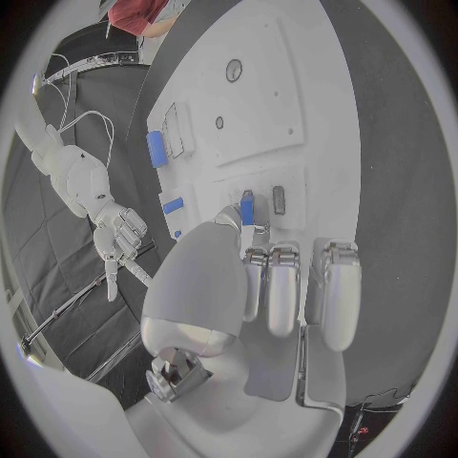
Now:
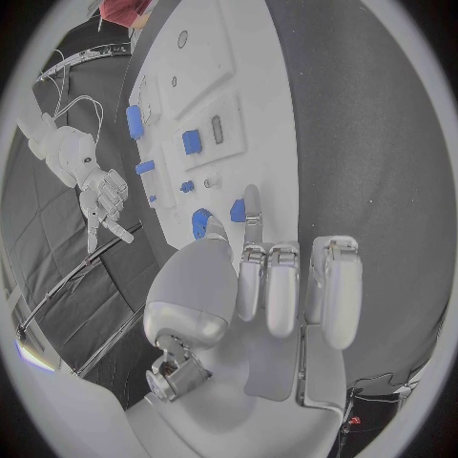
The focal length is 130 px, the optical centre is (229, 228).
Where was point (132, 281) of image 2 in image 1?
[140, 295]
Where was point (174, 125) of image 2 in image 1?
[213, 170]
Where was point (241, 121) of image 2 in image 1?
[306, 199]
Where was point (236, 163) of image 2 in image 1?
[292, 235]
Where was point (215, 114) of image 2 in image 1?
[278, 183]
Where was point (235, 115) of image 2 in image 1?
[302, 194]
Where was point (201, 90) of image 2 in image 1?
[262, 149]
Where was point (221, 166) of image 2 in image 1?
[274, 232]
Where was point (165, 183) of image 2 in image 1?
[196, 226]
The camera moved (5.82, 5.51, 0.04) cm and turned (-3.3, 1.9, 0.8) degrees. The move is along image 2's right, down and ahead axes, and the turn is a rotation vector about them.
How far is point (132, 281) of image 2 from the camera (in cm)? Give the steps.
Match in image 1: (140, 295)
Lens distortion: too large to triangulate
Estimated depth ≈ 90.6 cm
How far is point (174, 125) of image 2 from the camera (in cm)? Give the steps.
Match in image 1: (213, 170)
Lens distortion: too large to triangulate
Estimated depth ≈ 17.1 cm
